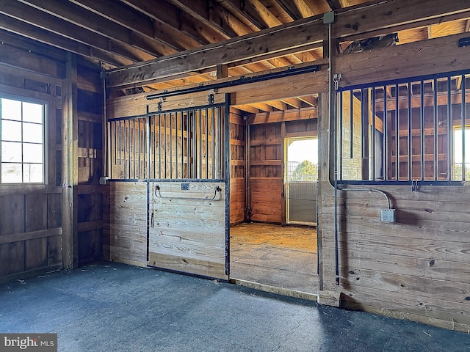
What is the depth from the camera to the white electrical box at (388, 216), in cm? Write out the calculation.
Edge pixels: (380, 215), (395, 215)
Real size parallel to the image plane ≈ 11.7 cm
Size in the image = 395 − 380 = 15 px
Focal length ≈ 320 px
Depth = focal length × real size ÷ size in the image = 320 × 11.7 ÷ 15 = 249.6 cm
